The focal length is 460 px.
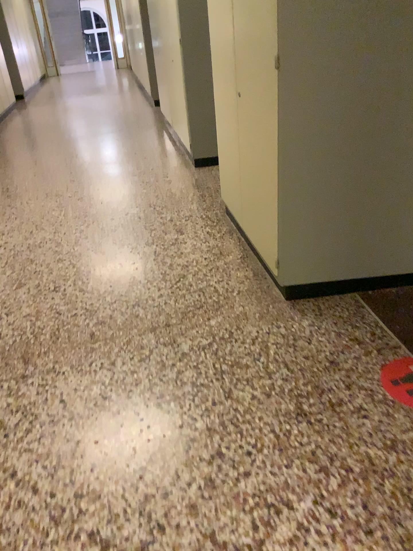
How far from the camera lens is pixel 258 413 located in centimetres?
177

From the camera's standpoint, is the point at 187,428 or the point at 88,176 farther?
the point at 88,176

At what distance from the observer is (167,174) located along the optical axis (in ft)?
14.6

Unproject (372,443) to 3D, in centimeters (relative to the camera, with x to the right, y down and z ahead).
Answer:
(59, 61, 161)

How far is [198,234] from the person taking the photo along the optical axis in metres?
3.22

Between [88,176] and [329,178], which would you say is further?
[88,176]

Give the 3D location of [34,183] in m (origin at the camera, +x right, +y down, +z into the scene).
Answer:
(-1.76, -0.89, 4.70)

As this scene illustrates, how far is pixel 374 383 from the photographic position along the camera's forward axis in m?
1.85

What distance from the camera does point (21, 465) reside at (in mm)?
1669

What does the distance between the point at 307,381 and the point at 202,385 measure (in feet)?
1.44

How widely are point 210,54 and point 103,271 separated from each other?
1.52 m

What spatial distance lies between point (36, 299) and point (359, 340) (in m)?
1.80

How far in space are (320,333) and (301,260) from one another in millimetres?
369

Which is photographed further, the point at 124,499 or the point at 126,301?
the point at 126,301

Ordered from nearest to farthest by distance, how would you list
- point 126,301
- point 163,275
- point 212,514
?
point 212,514, point 126,301, point 163,275

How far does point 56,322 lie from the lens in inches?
96.3

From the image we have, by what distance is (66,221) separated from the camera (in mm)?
3688

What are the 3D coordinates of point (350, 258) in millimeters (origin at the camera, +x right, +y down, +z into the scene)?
(721, -56, 2271)

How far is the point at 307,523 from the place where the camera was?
4.53 ft

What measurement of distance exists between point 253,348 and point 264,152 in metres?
0.95

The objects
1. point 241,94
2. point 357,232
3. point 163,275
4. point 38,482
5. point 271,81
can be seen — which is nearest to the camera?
point 38,482

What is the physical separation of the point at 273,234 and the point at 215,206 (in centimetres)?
143

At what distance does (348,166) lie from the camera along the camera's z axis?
205 centimetres
